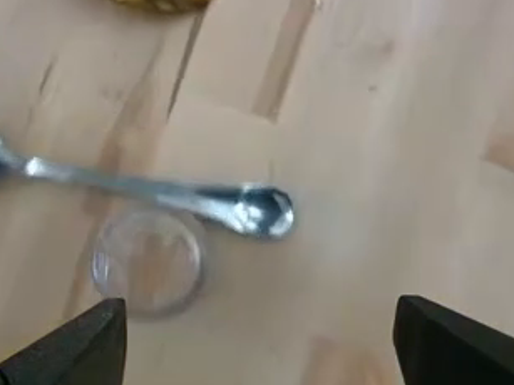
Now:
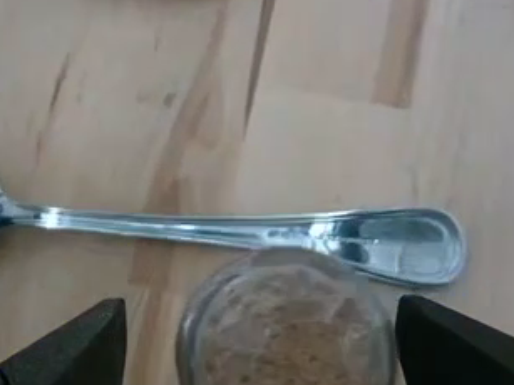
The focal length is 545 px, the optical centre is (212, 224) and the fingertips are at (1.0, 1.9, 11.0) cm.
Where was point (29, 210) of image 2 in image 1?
[19, 159]
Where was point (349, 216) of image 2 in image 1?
[223, 188]
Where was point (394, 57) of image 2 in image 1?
[272, 84]
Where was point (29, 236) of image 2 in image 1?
[18, 177]
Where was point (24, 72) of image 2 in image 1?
[24, 63]
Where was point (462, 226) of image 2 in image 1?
[295, 202]
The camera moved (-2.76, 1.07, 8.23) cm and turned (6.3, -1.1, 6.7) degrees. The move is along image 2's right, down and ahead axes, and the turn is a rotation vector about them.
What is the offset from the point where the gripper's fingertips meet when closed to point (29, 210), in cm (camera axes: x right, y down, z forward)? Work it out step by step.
In image 1: (19, 159)
Lens distortion: small
With the camera's turn undone = (19, 159) rotated by (-6.3, 1.1, -6.7) degrees = (29, 241)
Disparity in y = 241 - 210 = 31 px
Pixels from centre = 241 - 224 = 17 px
Depth = (focal length * move down - pixels from centre * move ahead) / disparity = (545 * 1.07 - 17 * 8.23) / 31 = (583.15 - 139.91) / 31 = 443.24 / 31 = 14.3 cm
Right of the camera = (x - centre x) * depth / focal length = (29 - 212) * 14.3 / 545 = -4.8 cm
Down from the camera = (y - centre y) * depth / focal length = (210 - 224) * 14.3 / 545 = -0.4 cm
Offset = (right, down, depth) - fingertips = (-4.8, -0.4, 14.3) - (1.0, 1.9, 11.0) = (-5.8, -2.3, 3.3) cm
Would the fingertips close on that exact spot? no
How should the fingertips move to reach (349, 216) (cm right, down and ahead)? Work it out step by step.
In image 1: (223, 188)
Lens distortion: small
With the camera's turn undone = (223, 188) rotated by (-6.3, 1.1, -6.7) degrees = (233, 246)
Disparity in x = 233 - 349 = -116 px
Pixels from centre = 233 - 212 = 21 px
Depth = (focal length * move right - pixels from centre * move ahead) / disparity = (545 * (-2.76) - 21 * 8.23) / (-116) = (-1504.2 - 172.83) / (-116) = -1677.03 / (-116) = 14.5 cm
Right of the camera = (x - centre x) * depth / focal length = (349 - 212) * 14.5 / 545 = 3.6 cm
Down from the camera = (y - centre y) * depth / focal length = (216 - 224) * 14.5 / 545 = -0.2 cm
Offset = (right, down, depth) - fingertips = (3.6, -0.2, 14.5) - (1.0, 1.9, 11.0) = (2.6, -2.1, 3.5) cm
Would the fingertips close on that exact spot? no
